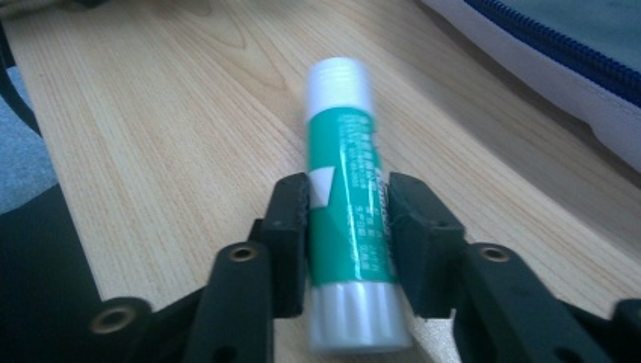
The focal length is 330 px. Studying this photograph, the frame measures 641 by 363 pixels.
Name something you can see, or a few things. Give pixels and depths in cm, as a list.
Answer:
- glue stick (348, 197): 8.6 cm

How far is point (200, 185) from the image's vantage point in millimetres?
125

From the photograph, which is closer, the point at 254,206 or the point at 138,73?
the point at 254,206

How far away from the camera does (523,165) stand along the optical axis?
12.1 cm

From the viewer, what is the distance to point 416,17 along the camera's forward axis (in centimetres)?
17.3

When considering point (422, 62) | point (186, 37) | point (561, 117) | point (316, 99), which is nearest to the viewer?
point (316, 99)

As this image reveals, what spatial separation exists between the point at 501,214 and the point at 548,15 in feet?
0.364

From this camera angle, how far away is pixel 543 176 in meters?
0.118

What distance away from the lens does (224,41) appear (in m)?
0.171

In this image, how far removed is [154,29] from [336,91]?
13.3cm

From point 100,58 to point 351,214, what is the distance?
0.545 feet

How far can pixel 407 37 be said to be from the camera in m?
0.164

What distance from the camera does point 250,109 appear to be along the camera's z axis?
0.473 feet

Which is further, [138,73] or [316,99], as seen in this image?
[138,73]

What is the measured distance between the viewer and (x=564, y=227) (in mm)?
108

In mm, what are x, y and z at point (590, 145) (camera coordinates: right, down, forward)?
(103, -13, 124)

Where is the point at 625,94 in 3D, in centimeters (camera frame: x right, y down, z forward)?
(8.5, -2.4, 9.1)
